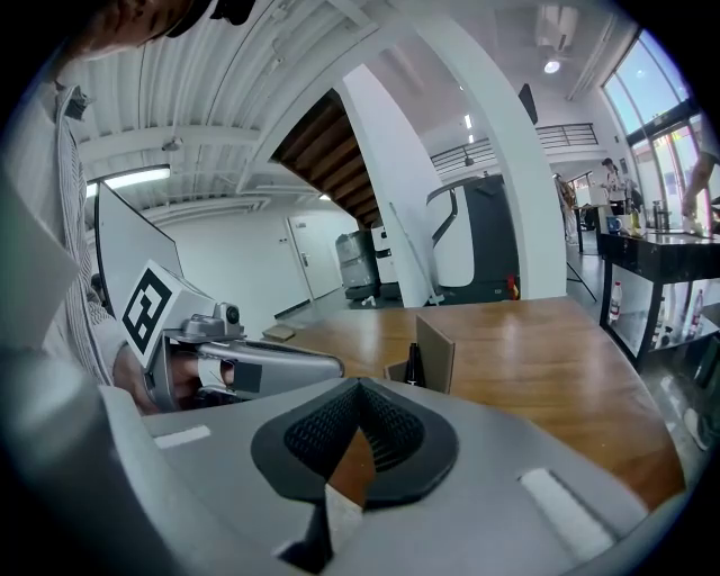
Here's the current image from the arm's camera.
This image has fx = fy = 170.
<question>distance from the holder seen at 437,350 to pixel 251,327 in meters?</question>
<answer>about 3.23 metres</answer>
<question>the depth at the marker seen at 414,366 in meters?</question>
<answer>about 0.20 metres</answer>
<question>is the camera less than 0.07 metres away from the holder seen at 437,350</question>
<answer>no</answer>
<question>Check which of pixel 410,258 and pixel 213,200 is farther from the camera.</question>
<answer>pixel 213,200</answer>
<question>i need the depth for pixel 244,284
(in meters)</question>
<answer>about 2.63 metres</answer>
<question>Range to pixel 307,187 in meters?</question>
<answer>about 2.78 metres</answer>
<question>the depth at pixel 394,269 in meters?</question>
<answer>about 1.95 metres</answer>
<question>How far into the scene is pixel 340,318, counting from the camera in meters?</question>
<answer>about 0.75 metres</answer>
